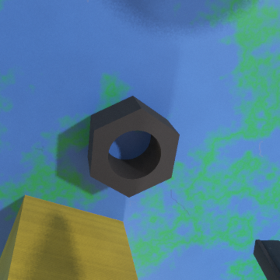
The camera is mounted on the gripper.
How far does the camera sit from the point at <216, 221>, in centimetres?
20
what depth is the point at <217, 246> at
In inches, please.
8
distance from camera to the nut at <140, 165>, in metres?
0.16
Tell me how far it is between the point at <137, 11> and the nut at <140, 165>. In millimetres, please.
71
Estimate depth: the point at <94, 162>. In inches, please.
6
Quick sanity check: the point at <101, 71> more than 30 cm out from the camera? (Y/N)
N
